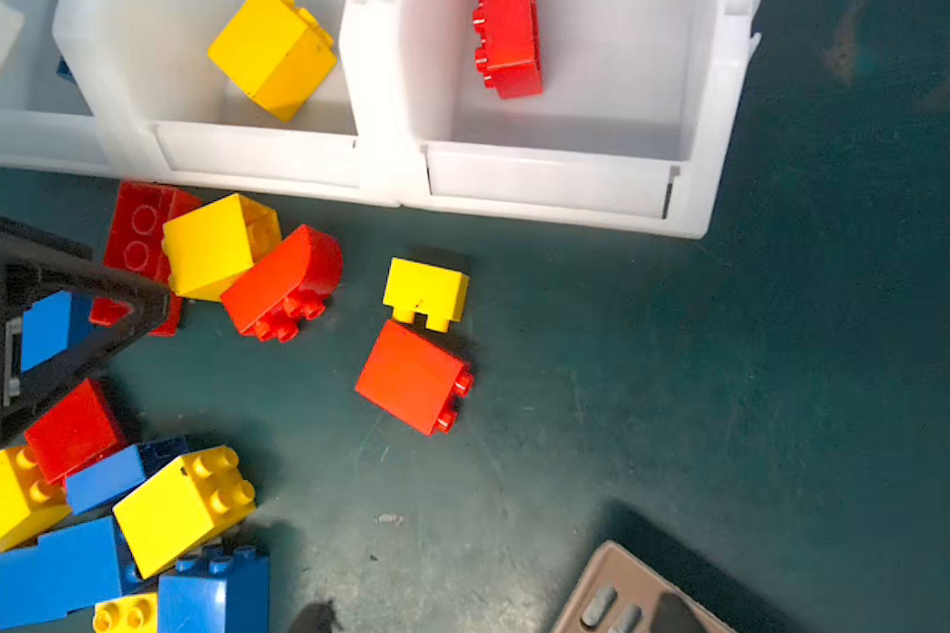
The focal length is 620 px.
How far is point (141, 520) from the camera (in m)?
0.256
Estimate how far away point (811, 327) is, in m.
0.242
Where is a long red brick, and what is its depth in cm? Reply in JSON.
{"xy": [505, 1], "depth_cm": 25.1}
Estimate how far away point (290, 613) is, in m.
0.271
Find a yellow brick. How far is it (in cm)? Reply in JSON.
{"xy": [273, 54], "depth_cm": 26.8}
